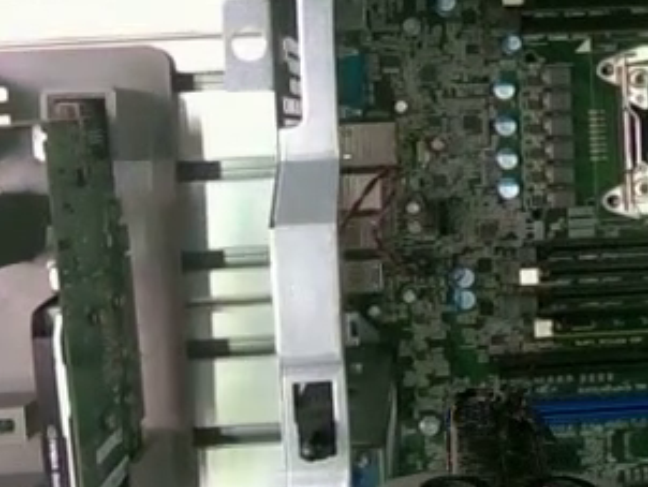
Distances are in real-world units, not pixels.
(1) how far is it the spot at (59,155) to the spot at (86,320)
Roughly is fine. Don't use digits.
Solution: Six centimetres.
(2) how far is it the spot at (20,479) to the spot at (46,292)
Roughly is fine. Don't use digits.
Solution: Eight centimetres.
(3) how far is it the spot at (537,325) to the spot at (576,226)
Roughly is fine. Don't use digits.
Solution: Five centimetres.
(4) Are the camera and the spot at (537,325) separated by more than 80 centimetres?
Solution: No.
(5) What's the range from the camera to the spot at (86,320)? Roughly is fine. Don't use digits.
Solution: Thirty-three centimetres.
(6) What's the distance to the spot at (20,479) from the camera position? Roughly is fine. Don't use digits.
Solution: Thirty-nine centimetres.
